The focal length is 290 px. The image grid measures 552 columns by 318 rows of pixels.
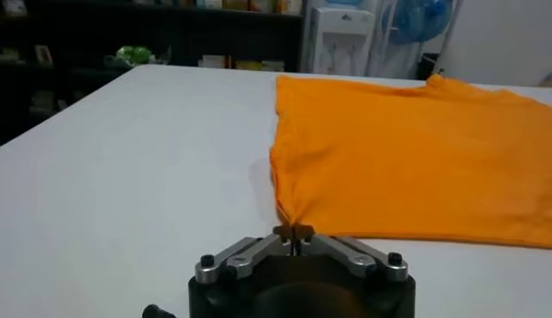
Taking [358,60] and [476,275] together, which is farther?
[358,60]

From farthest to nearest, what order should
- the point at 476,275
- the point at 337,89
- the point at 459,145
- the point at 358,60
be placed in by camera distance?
1. the point at 358,60
2. the point at 337,89
3. the point at 459,145
4. the point at 476,275

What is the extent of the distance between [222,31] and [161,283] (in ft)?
6.037

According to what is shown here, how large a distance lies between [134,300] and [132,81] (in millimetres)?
468

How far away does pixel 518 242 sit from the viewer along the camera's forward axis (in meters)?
0.231

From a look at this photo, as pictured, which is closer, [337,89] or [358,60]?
[337,89]

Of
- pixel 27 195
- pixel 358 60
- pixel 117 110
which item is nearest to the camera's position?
pixel 27 195

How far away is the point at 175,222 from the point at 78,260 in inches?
2.70

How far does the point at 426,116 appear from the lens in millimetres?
458

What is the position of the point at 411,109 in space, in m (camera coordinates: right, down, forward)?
(0.231, -0.092, 0.482)

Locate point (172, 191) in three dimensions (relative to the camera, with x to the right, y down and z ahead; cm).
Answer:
(-9.8, 2.6, 26.7)

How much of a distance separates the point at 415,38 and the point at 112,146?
162.7 centimetres

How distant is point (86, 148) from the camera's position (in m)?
0.324

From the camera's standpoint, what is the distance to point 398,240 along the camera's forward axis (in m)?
0.228

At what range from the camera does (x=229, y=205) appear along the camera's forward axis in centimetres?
25.4

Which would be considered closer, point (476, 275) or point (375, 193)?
point (476, 275)

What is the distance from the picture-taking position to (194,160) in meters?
0.315

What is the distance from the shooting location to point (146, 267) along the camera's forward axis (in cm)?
19.5

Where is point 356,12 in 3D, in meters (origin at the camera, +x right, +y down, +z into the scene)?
(0.402, -0.753, 1.414)

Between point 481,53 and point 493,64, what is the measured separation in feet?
0.432

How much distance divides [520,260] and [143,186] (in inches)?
12.71

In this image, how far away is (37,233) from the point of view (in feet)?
0.702

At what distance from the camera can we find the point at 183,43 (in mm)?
1800
